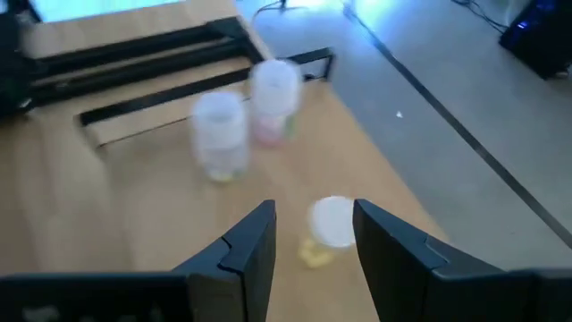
the point at <289, 250> depth from viewpoint	0.19 m
the point at <550, 62> camera distance	2.01 m
the point at <416, 55> observed depth	2.00 m
line length the point at <321, 111> to the point at <416, 55>	2.04 m
the point at <382, 87> z distance from camera	1.78 m
